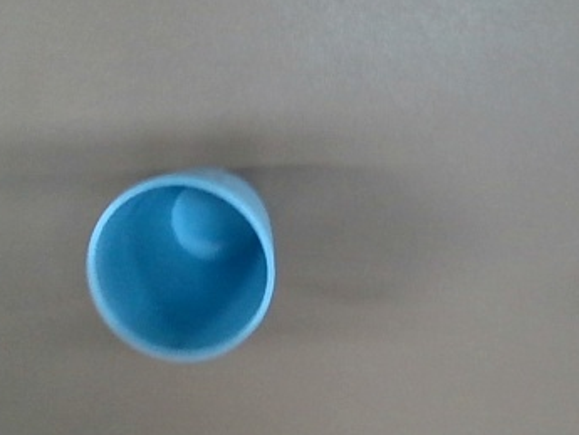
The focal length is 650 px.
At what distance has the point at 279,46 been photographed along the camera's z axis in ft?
1.138

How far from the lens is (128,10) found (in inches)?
13.62

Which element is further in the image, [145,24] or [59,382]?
[59,382]

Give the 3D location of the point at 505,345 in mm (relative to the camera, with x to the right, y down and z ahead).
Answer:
(127, 75, 377)

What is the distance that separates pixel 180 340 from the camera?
289 millimetres

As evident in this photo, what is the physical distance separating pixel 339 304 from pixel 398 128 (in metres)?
0.106

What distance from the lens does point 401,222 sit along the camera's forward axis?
36.4 cm

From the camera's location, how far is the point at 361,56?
0.346 meters

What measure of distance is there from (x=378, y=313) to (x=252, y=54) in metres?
0.161

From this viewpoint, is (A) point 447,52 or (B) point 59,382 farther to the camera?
(B) point 59,382

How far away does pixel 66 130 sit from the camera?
360 mm

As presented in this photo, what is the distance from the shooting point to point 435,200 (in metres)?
0.361

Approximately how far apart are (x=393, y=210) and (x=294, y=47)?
0.104m

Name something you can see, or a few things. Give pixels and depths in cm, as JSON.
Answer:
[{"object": "cup", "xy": [178, 264], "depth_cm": 36.0}]

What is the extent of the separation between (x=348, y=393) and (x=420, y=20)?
0.216m

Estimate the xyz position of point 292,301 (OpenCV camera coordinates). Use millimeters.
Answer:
(2, 49, 376)

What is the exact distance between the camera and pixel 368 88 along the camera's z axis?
35.0 centimetres
